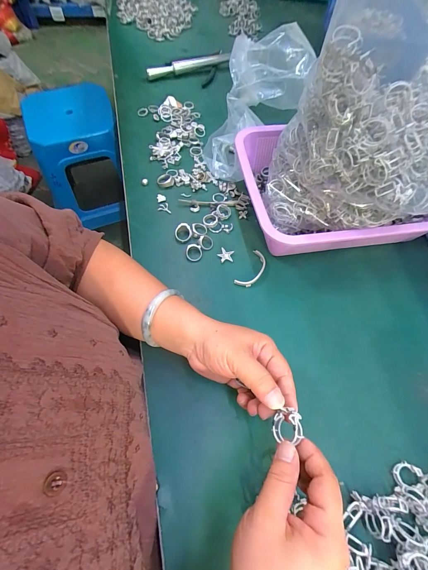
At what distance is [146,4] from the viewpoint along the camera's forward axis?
0.675 metres

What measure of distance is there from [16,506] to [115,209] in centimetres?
108.0

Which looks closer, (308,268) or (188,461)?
(188,461)

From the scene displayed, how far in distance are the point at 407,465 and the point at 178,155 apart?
0.540 m

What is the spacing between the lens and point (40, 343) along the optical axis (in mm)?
195

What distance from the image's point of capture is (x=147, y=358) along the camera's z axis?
1.082ft

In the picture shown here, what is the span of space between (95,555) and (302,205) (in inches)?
15.07

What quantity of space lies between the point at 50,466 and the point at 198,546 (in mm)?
184

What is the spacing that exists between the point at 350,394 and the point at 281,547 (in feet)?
0.679

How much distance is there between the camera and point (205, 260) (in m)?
0.408

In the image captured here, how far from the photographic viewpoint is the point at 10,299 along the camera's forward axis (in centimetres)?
19.4

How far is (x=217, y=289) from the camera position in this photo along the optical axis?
1.263ft

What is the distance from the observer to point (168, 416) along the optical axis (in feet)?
1.007

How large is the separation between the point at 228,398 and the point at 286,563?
0.528ft

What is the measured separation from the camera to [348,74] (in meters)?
0.241

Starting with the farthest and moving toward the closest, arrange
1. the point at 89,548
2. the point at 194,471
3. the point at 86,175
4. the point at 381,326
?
1. the point at 86,175
2. the point at 381,326
3. the point at 194,471
4. the point at 89,548

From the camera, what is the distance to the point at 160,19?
669mm

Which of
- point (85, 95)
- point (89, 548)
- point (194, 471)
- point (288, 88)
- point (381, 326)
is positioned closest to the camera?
point (89, 548)

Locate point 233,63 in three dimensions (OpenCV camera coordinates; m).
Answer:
(0.034, -0.392, 0.493)

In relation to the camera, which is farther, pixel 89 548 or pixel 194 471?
pixel 194 471

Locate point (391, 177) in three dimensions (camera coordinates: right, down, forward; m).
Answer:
(0.175, -0.106, 0.275)

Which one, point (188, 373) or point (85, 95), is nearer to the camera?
point (188, 373)

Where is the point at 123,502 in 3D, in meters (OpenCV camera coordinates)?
(-0.067, 0.160, 0.206)
